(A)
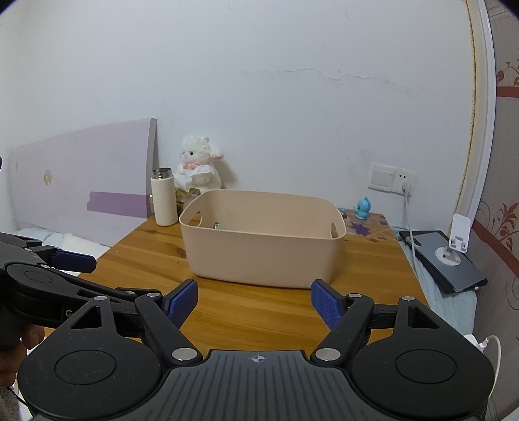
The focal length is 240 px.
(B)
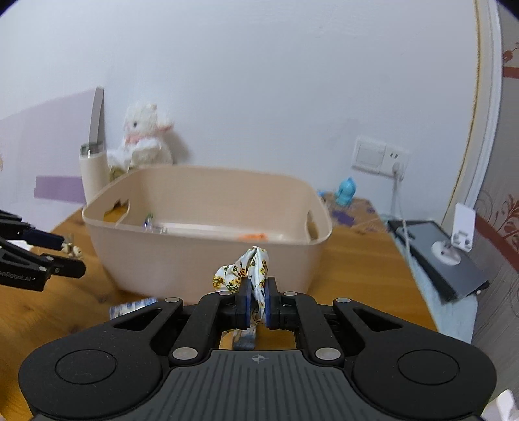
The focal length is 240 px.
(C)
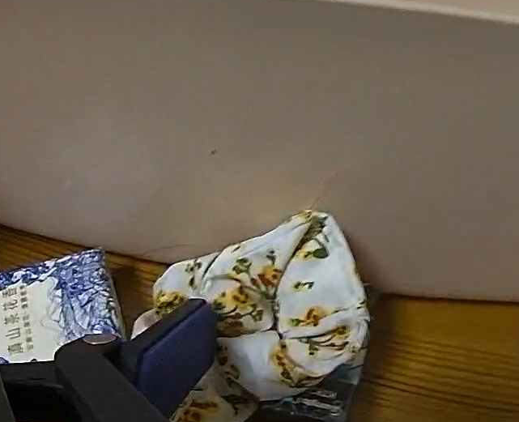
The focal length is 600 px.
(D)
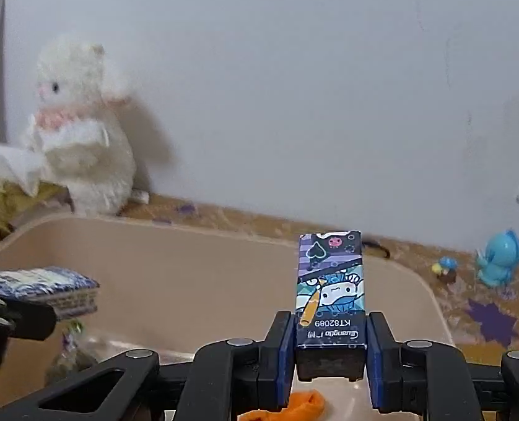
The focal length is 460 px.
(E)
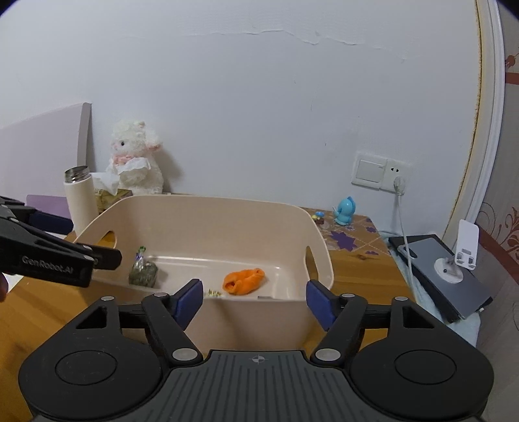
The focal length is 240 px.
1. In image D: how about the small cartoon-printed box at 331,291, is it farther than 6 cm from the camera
Yes.
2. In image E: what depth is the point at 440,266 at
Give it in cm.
That's 50.6 cm.
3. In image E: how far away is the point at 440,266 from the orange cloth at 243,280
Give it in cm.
Somewhere around 53.1 cm.
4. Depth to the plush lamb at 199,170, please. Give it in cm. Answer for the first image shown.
About 74.6 cm.
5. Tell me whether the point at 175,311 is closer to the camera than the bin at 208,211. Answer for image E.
Yes.
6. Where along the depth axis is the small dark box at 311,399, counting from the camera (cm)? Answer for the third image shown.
15.9 cm, roughly.
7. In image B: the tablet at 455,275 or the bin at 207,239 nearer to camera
The bin, it seems.
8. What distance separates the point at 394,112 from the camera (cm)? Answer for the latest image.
The camera is 50.9 cm from the point at 394,112.
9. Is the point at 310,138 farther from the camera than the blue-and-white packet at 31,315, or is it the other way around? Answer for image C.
The blue-and-white packet at 31,315, it's more distant.
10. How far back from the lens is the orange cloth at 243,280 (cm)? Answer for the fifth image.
34.8 cm, roughly.
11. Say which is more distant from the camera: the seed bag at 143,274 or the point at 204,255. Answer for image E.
I think the point at 204,255.
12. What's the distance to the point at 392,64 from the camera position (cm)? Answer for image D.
The point at 392,64 sits about 51.5 cm away.
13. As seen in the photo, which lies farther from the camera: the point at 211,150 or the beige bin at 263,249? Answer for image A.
the point at 211,150
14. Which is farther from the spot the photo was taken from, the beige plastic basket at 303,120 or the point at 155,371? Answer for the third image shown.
The beige plastic basket at 303,120, by depth.
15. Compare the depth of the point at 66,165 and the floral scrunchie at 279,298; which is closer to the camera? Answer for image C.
The floral scrunchie at 279,298.
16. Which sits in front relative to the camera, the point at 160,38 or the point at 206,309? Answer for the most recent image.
The point at 206,309, it seems.
